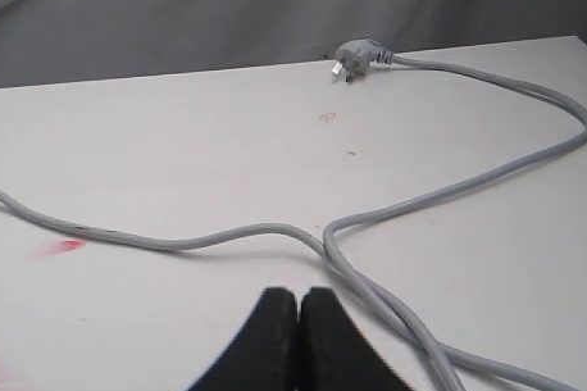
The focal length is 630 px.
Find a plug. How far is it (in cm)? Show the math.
Location: (355, 55)
Edges: (332, 70), (381, 46)
Span in pixels = sqrt((381 - 332)^2 + (70 - 46)^2) = 55 px
True span: about 5.4 cm
Distance = focal length * true span / span in pixels = 630 * 5.4 / 55 = 61.9 cm
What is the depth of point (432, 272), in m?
0.385
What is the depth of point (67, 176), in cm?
51.1
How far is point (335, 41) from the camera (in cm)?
96.2
